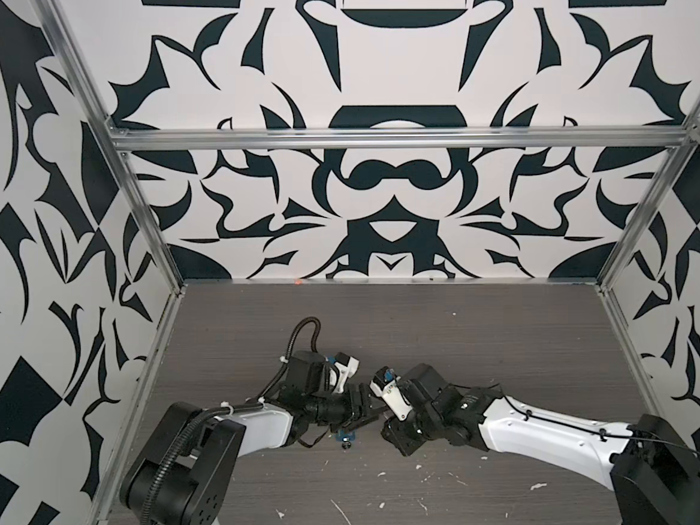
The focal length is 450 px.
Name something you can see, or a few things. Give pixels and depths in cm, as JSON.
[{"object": "aluminium frame horizontal bar", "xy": [662, 136], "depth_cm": 96.5}]
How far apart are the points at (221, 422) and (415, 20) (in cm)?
76.0
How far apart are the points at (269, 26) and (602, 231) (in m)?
0.893
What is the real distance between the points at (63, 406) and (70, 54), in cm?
63.6
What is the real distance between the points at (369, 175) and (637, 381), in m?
0.806
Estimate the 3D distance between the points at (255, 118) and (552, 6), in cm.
58.6
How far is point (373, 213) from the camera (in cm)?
112.9
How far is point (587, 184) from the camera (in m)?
1.069
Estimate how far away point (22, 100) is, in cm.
73.8
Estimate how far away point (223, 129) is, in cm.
95.3
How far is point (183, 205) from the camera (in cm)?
110.3
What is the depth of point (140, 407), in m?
1.045
